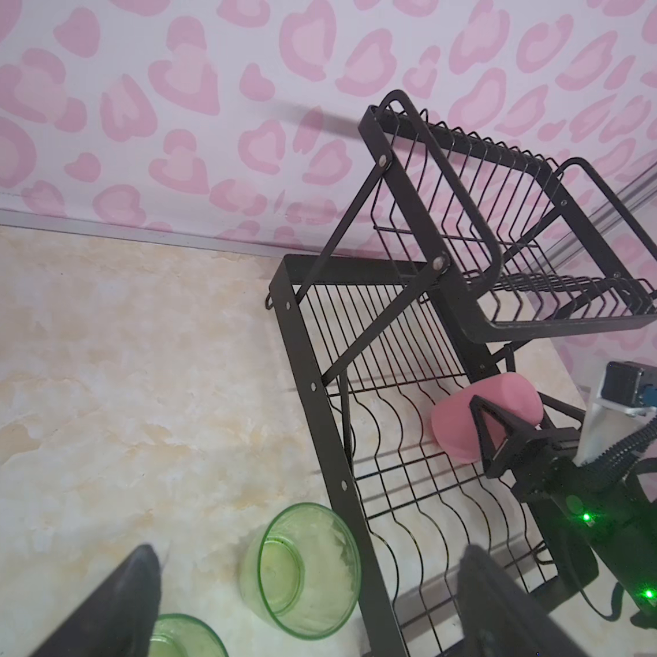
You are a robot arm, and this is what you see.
(1) How far left/right must the TCP travel to sit in line with the green cup at [302, 566], in cm?
Solution: 0.1 right
(2) L/R offset to the pink cup at [506, 388] from the tips, in cm?
Solution: 22.0 right
(3) Determine the axial distance between the fingertips and the green cup at [302, 566]. Report lengths in cm. Just the number.
Solution: 17.8
(4) What's the depth to the pink cup at [506, 388], in cm? Just the number.
Solution: 41.4
